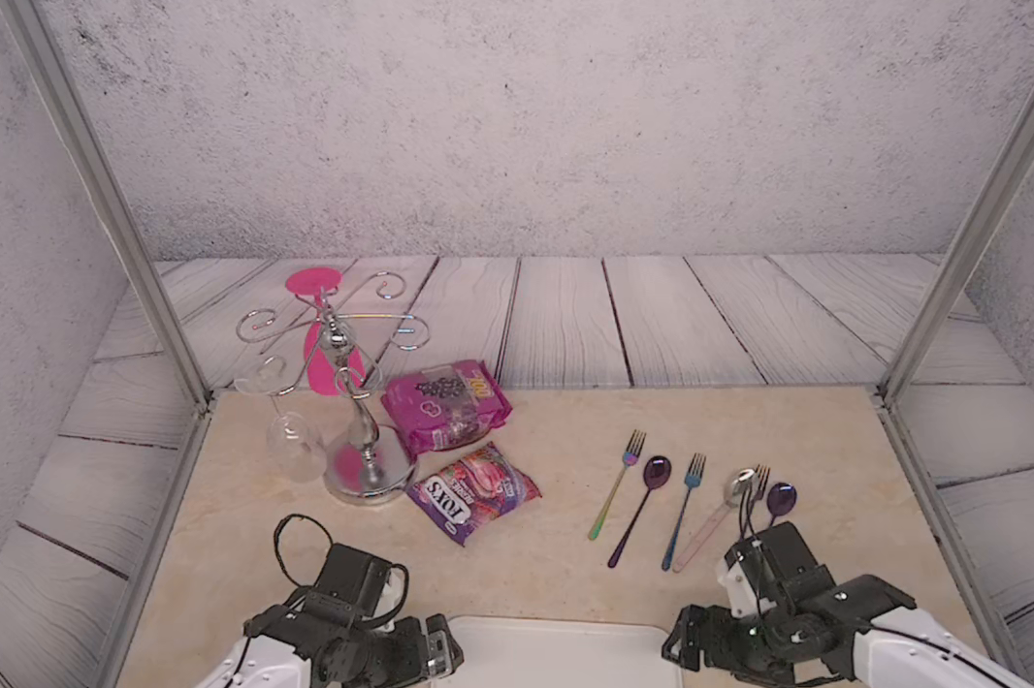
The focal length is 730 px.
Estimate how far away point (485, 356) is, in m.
1.22
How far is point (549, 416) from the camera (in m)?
1.21
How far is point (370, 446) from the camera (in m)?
1.08
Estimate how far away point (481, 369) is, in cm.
119.8
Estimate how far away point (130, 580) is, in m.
1.06
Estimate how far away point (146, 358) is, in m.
1.12
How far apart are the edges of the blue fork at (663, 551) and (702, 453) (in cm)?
18.2
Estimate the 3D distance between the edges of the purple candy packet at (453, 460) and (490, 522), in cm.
11.3
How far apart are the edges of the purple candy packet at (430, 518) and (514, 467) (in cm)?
14.3
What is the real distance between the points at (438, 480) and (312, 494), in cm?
19.3
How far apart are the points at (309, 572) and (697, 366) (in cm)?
78.2
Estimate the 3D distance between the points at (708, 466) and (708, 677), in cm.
33.7
